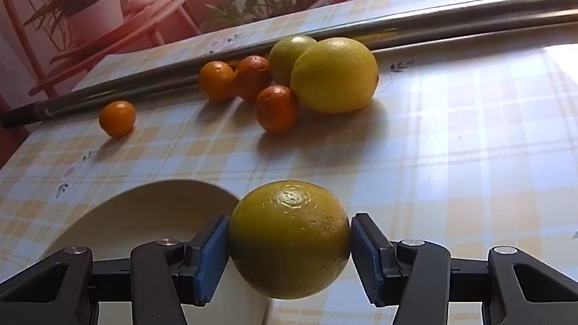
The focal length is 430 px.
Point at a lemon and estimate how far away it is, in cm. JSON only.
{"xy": [289, 233], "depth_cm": 12.8}
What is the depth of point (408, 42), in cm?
34.5
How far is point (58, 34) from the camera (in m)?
0.910
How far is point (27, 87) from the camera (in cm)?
92.2
